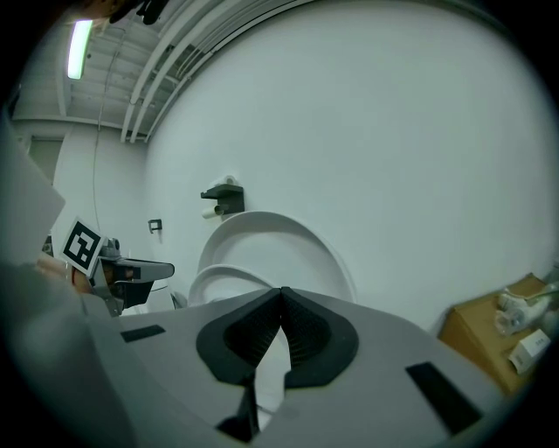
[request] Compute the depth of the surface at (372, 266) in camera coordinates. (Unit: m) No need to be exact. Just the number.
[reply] 0.32
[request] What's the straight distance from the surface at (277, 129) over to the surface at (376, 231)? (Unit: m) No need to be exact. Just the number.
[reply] 0.46
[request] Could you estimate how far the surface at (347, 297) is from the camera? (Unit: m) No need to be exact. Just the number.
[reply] 0.16
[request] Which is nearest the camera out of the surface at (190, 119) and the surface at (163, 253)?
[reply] surface at (190, 119)
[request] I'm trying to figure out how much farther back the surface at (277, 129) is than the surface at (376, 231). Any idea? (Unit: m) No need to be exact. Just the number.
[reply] 0.11
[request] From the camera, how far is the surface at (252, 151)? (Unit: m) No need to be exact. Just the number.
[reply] 0.47
